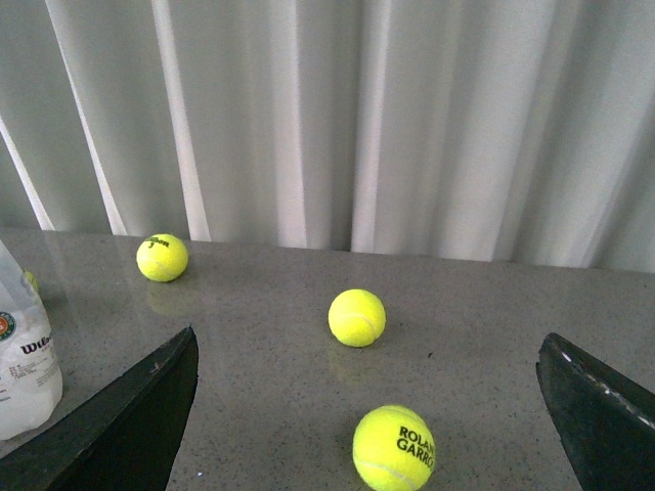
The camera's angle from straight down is 61°.
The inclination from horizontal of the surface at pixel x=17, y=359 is 88°.
